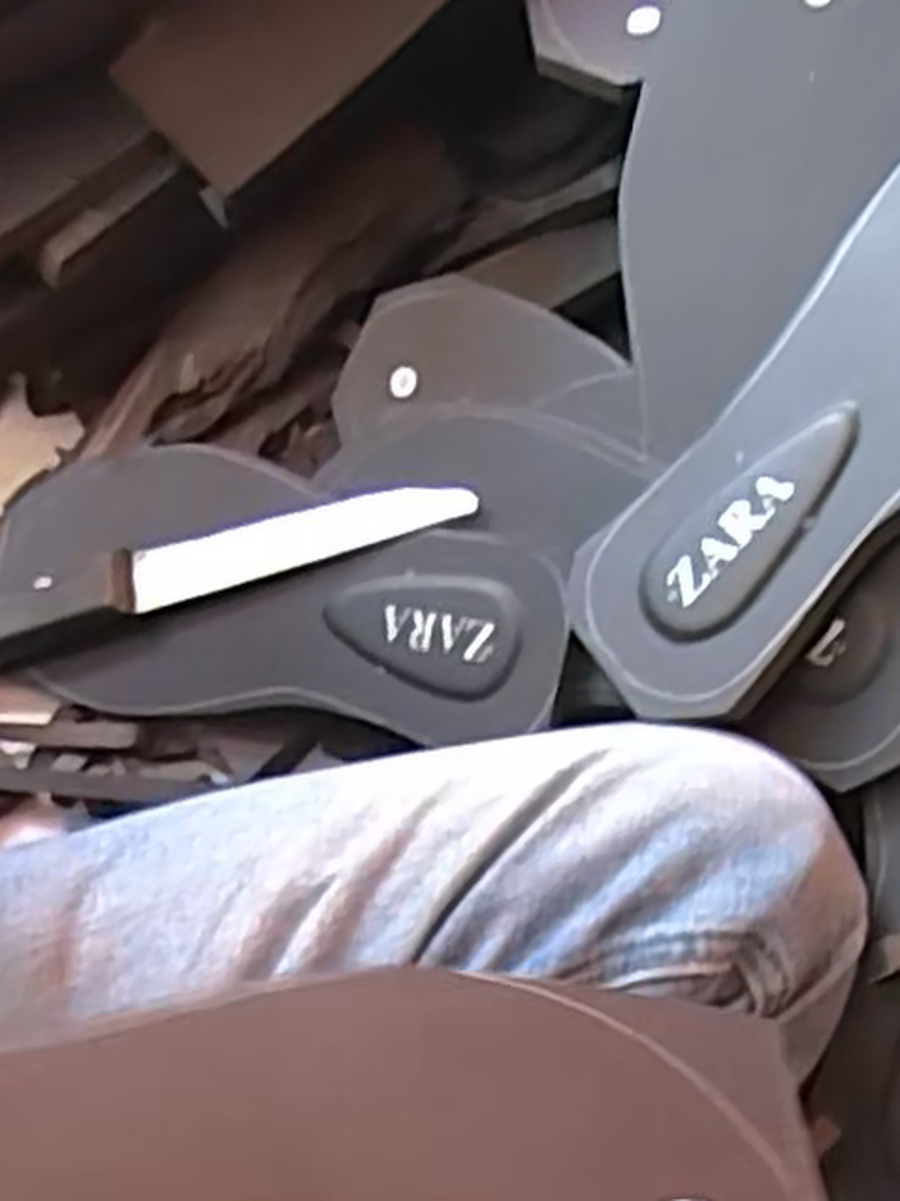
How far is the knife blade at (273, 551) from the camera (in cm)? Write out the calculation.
Edge pixels: (112, 590), (478, 498)
Real size ~ 13.5 cm
Apparent size = sqrt((478 - 112)**2 + (590 - 498)**2) = 377 px
Focal length ~ 1310 px
Depth = focal length * real size / apparent size = 1310 * 13.5 / 377 = 46.9 cm
